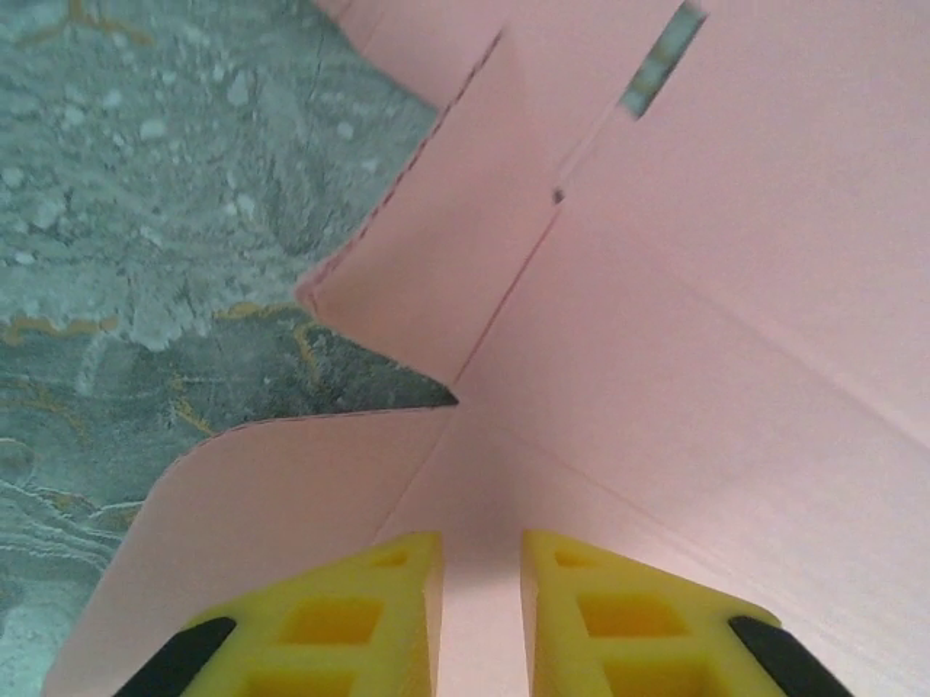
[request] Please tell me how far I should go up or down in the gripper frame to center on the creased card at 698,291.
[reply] up 0.037 m
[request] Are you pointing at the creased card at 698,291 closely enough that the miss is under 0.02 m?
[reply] no
